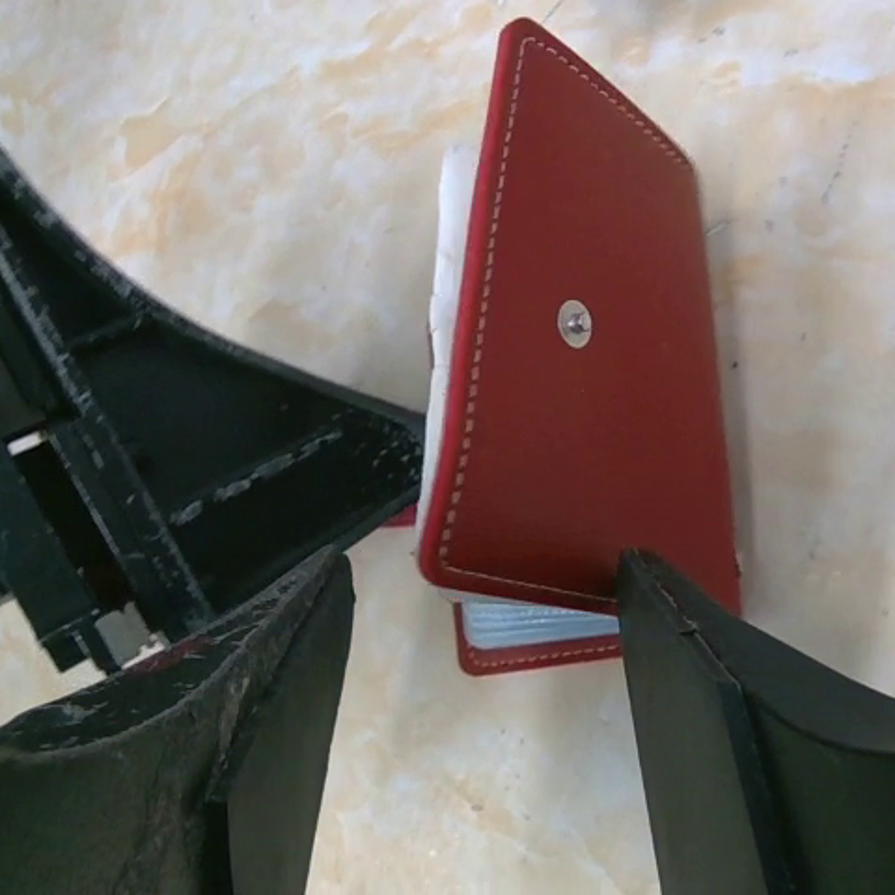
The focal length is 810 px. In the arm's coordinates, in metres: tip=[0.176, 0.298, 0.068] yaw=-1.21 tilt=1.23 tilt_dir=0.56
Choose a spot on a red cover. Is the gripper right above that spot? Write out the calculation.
Red cover: pixel (582, 457)
Going straight down, the gripper lands at: (488, 563)
Offset right in the picture ~ 0.019 m
Offset up in the picture ~ 0.017 m
Picture right, in the arm's axes = (cos(yaw), sin(yaw)) = (cos(-1.21), sin(-1.21)) = (0.353, -0.936)
Picture up, in the arm's axes = (-sin(yaw), cos(yaw)) = (0.936, 0.353)
Move = offset right * picture right + offset up * picture up = 0.019 * (0.353, -0.936) + 0.017 * (0.936, 0.353) = (0.023, -0.012) m
Target = tip + move = (0.176, 0.298) + (0.023, -0.012) = (0.199, 0.286) m
Length of the move = sqrt(0.023**2 + (-0.012)**2) = 0.026 m
Lined up (within 0.02 m)? 0.026 >= 0.02, so no
